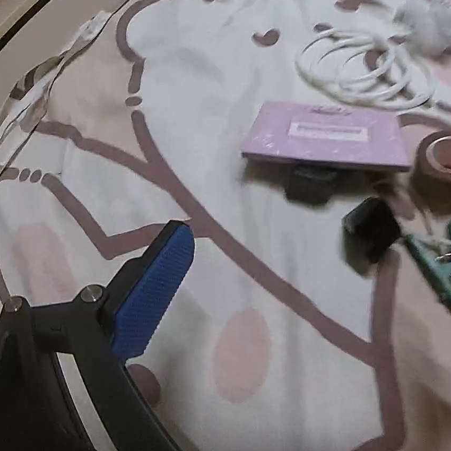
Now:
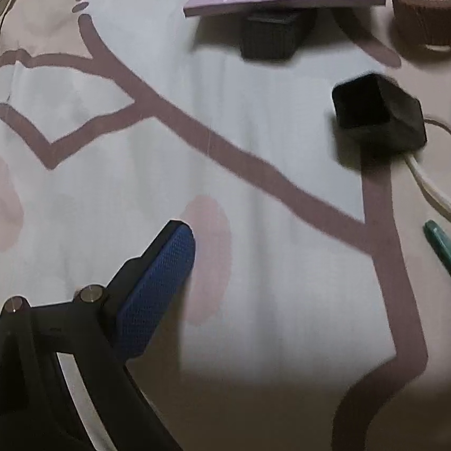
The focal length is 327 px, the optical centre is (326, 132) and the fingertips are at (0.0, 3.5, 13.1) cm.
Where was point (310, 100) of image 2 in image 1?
[339, 242]
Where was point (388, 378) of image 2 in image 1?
[375, 450]
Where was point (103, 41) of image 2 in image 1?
[157, 147]
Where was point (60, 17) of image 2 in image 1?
[112, 103]
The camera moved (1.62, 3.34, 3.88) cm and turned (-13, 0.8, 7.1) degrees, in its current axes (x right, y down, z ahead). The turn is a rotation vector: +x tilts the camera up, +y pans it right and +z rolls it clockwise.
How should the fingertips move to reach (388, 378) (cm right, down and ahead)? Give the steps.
Match in image 1: (375, 450)
Lens distortion: too large to triangulate
Depth ≈ 8.5 cm
Right of the camera ≈ 2.0 cm
Down from the camera ≈ 8.2 cm
From the fingertips = (right, down, depth) − fingertips = (2.0, 8.2, 8.5) − (0.0, 3.5, 13.1) = (2.0, 4.7, -4.6) cm
Between the fingers? no
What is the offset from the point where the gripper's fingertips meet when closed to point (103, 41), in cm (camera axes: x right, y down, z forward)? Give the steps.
Match in image 1: (157, 147)
Lens distortion: too large to triangulate
Depth ≈ 15.5 cm
Right of the camera ≈ -13.2 cm
Down from the camera ≈ -5.4 cm
From the fingertips = (right, down, depth) − fingertips = (-13.2, -5.4, 15.5) − (0.0, 3.5, 13.1) = (-13.2, -8.9, 2.4) cm
Between the fingers? no
